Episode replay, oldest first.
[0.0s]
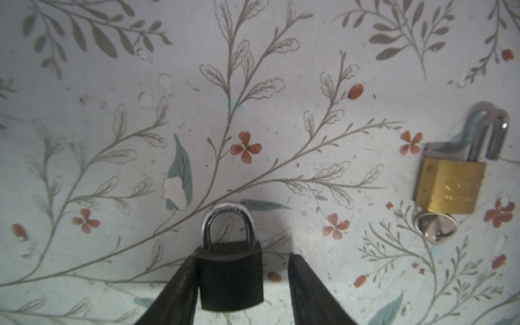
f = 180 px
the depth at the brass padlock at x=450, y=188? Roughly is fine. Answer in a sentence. In camera coordinates, the brass padlock at x=450, y=188 has a depth of 9 centimetres.
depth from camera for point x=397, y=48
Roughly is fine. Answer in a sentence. The distance from the camera to point x=397, y=48 comes out to 8 centimetres.
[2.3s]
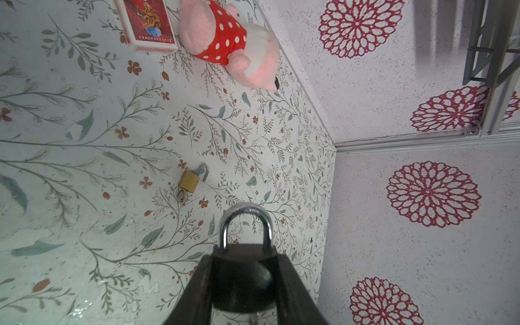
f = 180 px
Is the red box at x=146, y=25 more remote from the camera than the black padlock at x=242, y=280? yep
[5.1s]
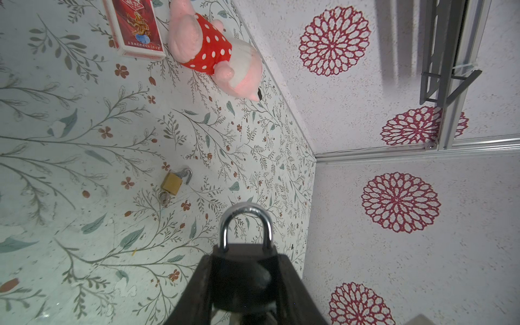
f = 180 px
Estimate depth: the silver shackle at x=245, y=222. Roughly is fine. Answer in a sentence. In camera coordinates, the silver shackle at x=245, y=222 has a depth of 41 centimetres.
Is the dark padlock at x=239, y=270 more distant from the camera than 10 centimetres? nope
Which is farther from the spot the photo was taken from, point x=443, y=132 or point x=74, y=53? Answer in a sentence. Of point x=443, y=132 and point x=74, y=53, the one farther from the camera is point x=443, y=132.
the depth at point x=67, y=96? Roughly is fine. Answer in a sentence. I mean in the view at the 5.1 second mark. The depth of point x=67, y=96 is 20 centimetres.
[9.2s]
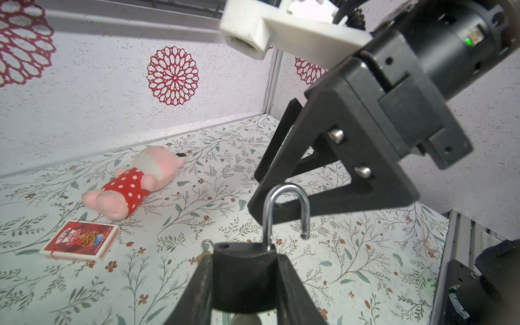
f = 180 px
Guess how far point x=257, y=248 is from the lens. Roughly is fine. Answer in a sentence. The range from the camera to point x=257, y=248 is 9 centimetres.
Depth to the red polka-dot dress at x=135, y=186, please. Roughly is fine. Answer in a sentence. The distance between the lens and the red polka-dot dress at x=135, y=186 is 36 centimetres.
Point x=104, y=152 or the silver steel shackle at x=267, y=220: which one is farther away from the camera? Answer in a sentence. Of the pair point x=104, y=152 and the silver steel shackle at x=267, y=220, the one farther out is point x=104, y=152.
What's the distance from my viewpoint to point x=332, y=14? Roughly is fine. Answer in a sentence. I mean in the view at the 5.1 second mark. The depth of point x=332, y=14 is 44 centimetres.
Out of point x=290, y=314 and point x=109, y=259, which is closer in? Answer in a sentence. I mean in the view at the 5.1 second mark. Of the two, point x=290, y=314 and point x=109, y=259, the one nearest the camera is point x=290, y=314.
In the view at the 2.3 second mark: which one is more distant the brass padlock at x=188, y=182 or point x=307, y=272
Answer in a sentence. Of the brass padlock at x=188, y=182 and point x=307, y=272, the one farther from the camera is point x=307, y=272.
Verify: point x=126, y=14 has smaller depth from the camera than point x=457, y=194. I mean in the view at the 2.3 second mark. yep
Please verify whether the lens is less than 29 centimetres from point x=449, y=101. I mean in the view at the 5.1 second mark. nope
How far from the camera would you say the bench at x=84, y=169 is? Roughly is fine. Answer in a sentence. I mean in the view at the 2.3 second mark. From the lens, the bench at x=84, y=169 is about 19 centimetres away.
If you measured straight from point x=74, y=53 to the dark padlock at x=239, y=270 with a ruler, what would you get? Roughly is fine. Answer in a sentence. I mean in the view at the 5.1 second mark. A straight line from point x=74, y=53 to the dark padlock at x=239, y=270 would be 27 centimetres long.
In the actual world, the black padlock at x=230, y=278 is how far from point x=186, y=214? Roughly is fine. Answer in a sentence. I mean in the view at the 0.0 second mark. distance from the black padlock at x=230, y=278 to point x=186, y=214 is roughly 4 centimetres
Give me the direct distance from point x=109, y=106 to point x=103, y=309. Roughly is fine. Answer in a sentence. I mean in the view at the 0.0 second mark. The segment joining point x=109, y=106 and point x=103, y=309 has a length of 10 centimetres.
